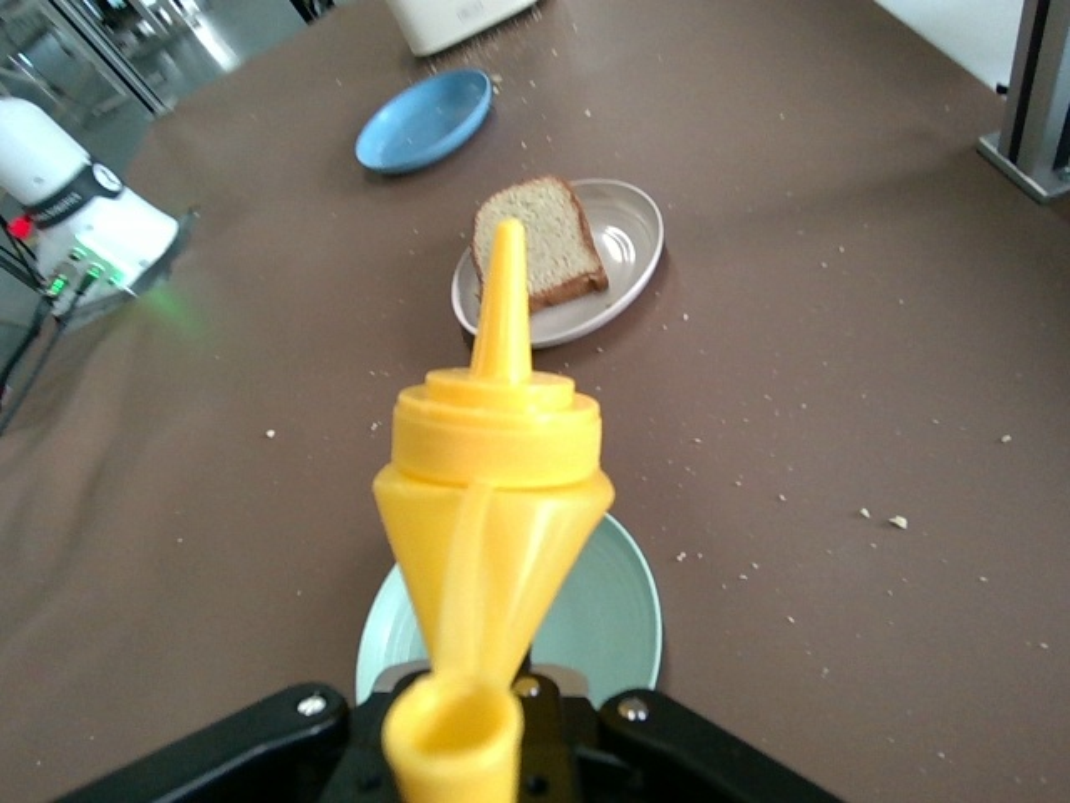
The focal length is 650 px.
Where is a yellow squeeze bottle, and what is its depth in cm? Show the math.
Location: (492, 492)
Opposite edges: (375, 483), (581, 550)
Size in the image = √((581 - 375)² + (550 - 483)²) = 217 px
Actual size ≈ 3.9 cm
Depth = focal length × actual size / size in the image = 650 × 3.9 / 217 = 11.7 cm
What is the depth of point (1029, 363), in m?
0.380
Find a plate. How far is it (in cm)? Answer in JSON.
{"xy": [626, 221], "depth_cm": 57.7}
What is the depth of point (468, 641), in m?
0.110
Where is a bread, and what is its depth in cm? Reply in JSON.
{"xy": [565, 271], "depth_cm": 55.1}
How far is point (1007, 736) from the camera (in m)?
0.289
